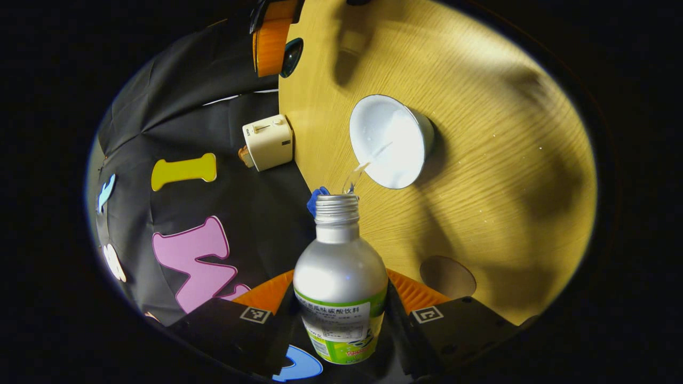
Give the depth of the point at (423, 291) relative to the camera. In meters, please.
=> 0.084
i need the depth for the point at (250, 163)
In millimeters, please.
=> 572
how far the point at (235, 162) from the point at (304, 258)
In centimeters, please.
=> 64.0
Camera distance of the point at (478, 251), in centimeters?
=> 11.9
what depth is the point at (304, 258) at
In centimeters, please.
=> 9.4
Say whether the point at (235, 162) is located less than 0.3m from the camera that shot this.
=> nope
